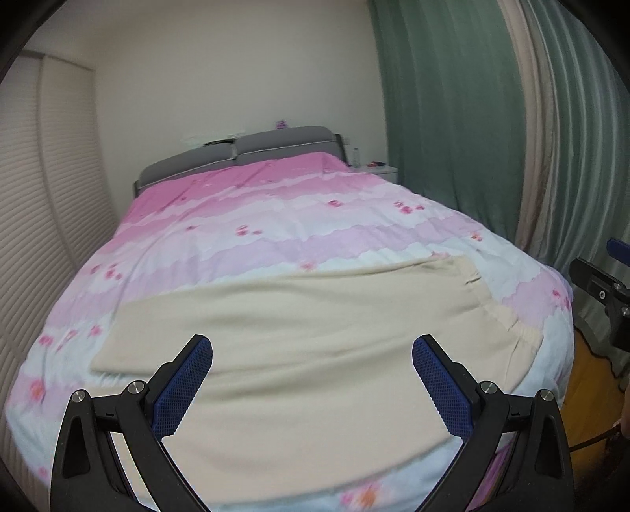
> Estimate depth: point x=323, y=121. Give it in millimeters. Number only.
2045
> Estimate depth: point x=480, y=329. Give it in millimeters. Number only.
374
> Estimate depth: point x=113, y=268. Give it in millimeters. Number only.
689
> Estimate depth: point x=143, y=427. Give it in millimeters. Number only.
46
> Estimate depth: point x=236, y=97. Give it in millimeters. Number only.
1748
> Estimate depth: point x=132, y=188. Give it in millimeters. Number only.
1798
